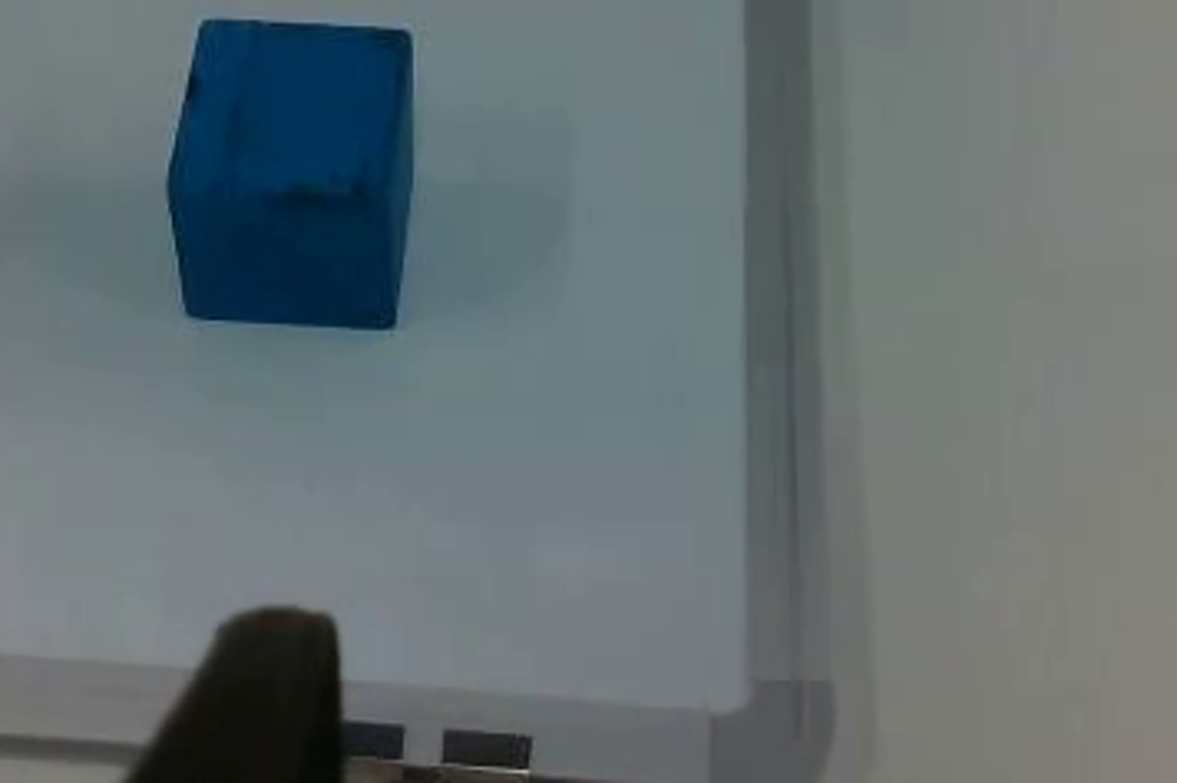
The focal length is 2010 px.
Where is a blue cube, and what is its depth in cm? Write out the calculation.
Location: (292, 153)
Edges: (282, 320), (299, 23)
Size in pixels = sqrt((299 - 282)^2 + (320 - 23)^2) = 297 px
True size: about 6.7 cm
Distance from the camera = focal length * true size / size in pixels = 2010 * 6.7 / 297 = 45.3 cm
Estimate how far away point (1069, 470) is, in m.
0.43
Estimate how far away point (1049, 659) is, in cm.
40.4
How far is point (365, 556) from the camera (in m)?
0.42
